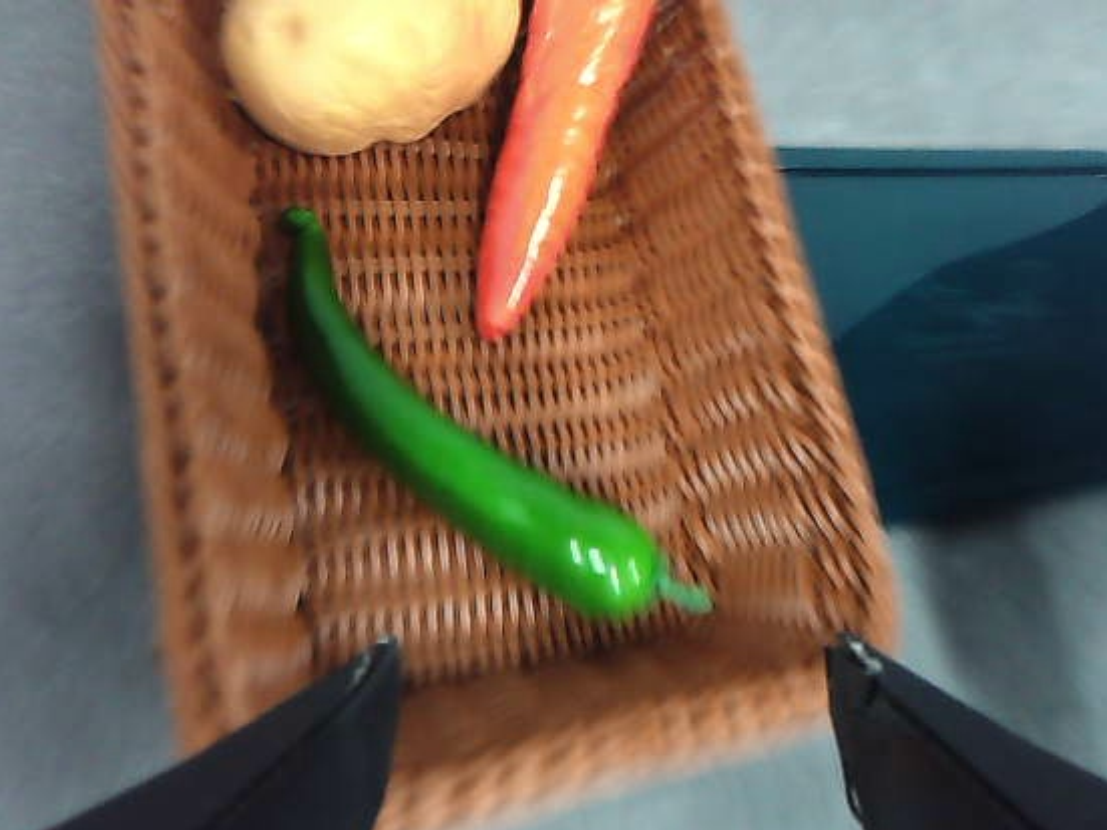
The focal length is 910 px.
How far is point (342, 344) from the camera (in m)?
0.268
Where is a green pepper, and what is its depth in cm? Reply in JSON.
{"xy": [473, 485], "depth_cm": 26.3}
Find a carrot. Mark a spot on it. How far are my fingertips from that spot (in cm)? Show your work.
Where the fingertips would meet: pixel (617, 668), depth ≈ 13.3 cm
Carrot: pixel (557, 151), depth ≈ 29.7 cm
Ahead = object depth - fingertip depth = 29.7 - 13.3 = 16.4 cm
Right of the fingertips ≈ -2.0 cm
Down from the fingertips ≈ -13.5 cm
Total distance = sqrt(ahead^2 + right^2 + down^2) = sqrt(16.4^2 + (-2.0)^2 + (-13.5)^2) = 21.3 cm
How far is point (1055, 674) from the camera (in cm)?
36.5
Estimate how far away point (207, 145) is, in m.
0.265
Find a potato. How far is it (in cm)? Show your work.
Pixel: (366, 67)
Edges: (230, 78), (495, 78)
Span in the image = 495 - 230 = 265 px
Actual span ≈ 8.1 cm
Depth = focal length * actual span / span in the image = 910 * 8.1 / 265 = 27.8 cm
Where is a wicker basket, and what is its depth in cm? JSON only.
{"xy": [784, 431], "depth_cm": 29.2}
